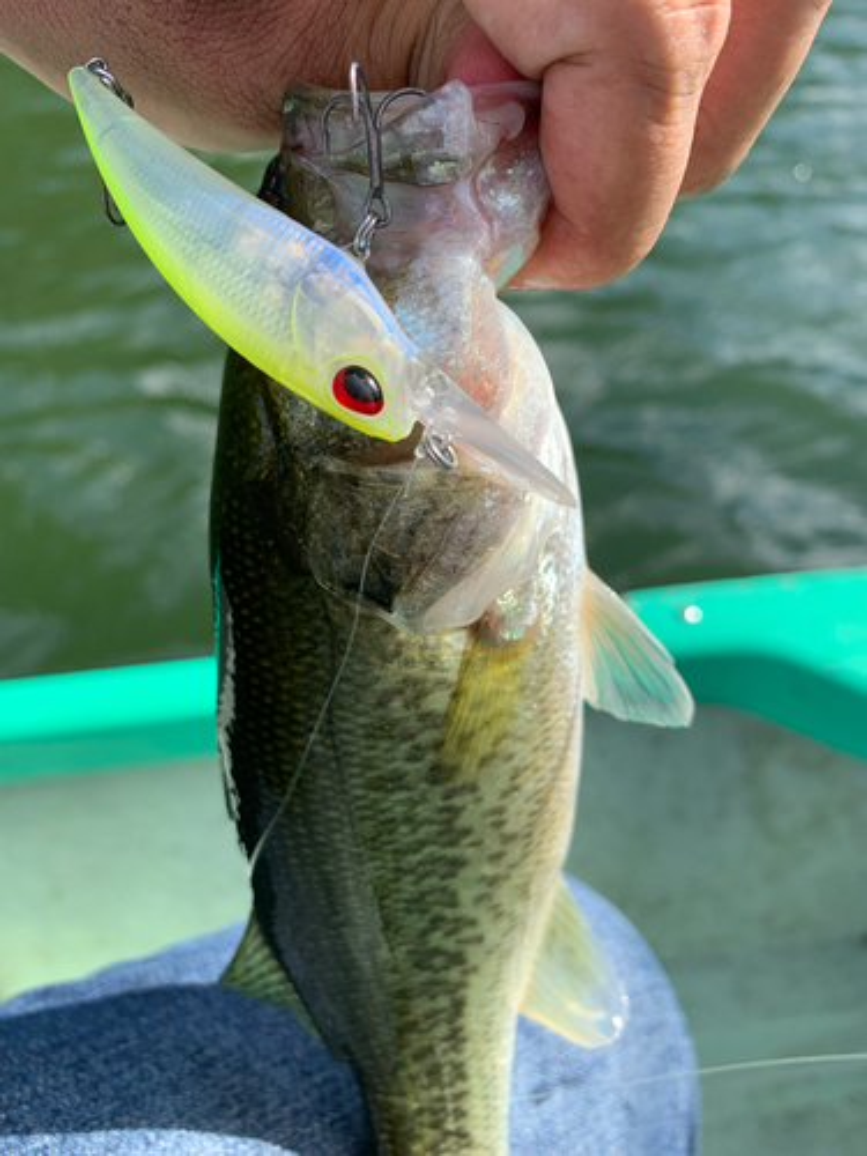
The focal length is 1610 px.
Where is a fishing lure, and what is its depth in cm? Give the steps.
Pixel: (283, 292)
Opposite edges: (70, 89), (574, 505)
Size in the image = sqrt((574 - 70)**2 + (505 - 89)**2) = 654 px
Actual size ~ 7.9 cm
Depth = focal length * actual size / size in the image = 1610 * 7.9 / 654 = 19.4 cm
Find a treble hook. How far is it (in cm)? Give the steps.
Pixel: (373, 137)
Opposite edges: (354, 61), (366, 260)
Size in the image = sqrt((366 - 354)**2 + (260 - 61)**2) = 199 px
Actual size ~ 2.7 cm
Depth = focal length * actual size / size in the image = 1610 * 2.7 / 199 = 21.8 cm
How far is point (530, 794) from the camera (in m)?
0.274
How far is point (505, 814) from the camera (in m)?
0.271
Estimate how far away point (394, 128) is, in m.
0.220
